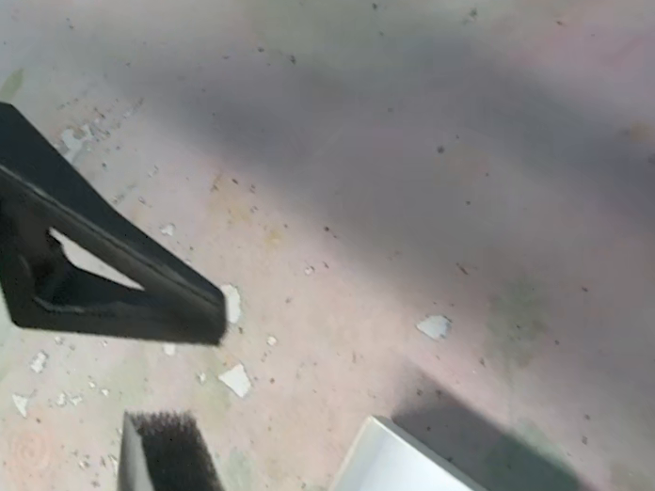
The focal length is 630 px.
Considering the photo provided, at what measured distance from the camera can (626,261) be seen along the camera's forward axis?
0.921 feet

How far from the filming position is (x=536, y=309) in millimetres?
286

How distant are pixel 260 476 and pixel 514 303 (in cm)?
13.1

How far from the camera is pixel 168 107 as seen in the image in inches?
14.39

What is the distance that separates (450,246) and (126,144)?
0.193 m

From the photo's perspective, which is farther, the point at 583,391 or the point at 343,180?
the point at 343,180

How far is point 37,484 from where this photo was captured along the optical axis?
1.115 feet

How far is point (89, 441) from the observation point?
0.334 meters

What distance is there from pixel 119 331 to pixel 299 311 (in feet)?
0.501

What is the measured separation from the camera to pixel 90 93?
1.278 feet

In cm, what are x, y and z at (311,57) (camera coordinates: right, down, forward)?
(-1.0, -9.4, 34.1)

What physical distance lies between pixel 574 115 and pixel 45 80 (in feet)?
1.044

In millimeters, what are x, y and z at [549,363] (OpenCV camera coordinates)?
(80, 40, 280)

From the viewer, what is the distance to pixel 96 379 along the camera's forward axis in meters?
0.342

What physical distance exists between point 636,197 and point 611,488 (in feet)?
0.332

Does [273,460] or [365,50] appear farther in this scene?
[365,50]

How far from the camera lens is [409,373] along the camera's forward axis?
294 millimetres

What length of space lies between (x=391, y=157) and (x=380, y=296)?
62mm

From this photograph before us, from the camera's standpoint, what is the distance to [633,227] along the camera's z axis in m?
0.283

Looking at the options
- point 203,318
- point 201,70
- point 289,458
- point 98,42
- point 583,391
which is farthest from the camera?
point 98,42

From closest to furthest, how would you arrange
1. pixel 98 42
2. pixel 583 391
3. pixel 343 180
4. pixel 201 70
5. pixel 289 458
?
pixel 583 391
pixel 289 458
pixel 343 180
pixel 201 70
pixel 98 42

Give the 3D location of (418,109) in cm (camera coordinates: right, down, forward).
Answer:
(4.0, -6.2, 31.8)
